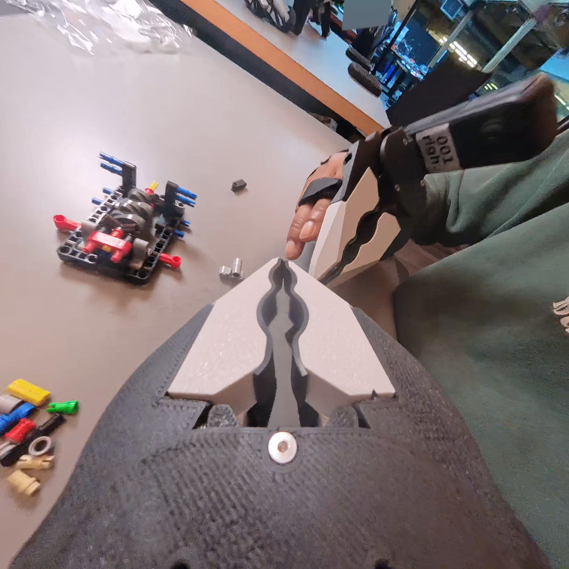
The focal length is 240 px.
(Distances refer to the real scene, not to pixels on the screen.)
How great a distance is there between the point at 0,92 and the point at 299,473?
1.208ft

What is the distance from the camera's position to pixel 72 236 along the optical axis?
16.7 cm

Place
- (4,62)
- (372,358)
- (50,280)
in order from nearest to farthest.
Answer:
(372,358) → (50,280) → (4,62)

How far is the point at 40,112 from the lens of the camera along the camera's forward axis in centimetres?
22.1

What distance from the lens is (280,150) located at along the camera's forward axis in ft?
1.331

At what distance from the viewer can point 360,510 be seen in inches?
1.65

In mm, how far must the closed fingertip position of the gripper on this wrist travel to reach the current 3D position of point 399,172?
131

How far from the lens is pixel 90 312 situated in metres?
0.157

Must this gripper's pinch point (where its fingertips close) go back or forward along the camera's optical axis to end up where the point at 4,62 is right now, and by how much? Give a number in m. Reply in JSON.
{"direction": "forward", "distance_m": 0.078}

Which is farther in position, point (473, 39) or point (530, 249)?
point (473, 39)

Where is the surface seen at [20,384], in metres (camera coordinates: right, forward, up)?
(-0.134, 0.121, -0.051)

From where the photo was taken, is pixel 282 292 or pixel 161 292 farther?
pixel 282 292

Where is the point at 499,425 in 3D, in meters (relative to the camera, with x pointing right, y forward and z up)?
(0.167, 0.186, -0.110)

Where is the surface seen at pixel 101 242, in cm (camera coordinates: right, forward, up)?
(-12.1, 15.8, 2.8)

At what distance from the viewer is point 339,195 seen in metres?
0.175

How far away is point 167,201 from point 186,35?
0.504 meters

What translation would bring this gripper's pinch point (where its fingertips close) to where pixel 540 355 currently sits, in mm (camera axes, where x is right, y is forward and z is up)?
(205, 39, -71)

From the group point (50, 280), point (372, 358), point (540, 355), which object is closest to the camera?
point (372, 358)

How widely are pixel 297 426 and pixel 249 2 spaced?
858mm

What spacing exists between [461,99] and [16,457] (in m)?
1.176

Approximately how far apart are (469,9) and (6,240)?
7.177 m

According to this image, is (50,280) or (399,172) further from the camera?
(399,172)

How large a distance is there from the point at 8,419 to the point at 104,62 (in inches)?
16.05

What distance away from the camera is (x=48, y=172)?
19.4cm

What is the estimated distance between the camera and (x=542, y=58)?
173.78 inches

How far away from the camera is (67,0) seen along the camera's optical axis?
0.310 meters

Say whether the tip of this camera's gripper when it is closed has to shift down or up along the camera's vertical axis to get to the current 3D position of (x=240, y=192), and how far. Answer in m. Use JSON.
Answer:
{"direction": "up", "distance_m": 0.100}
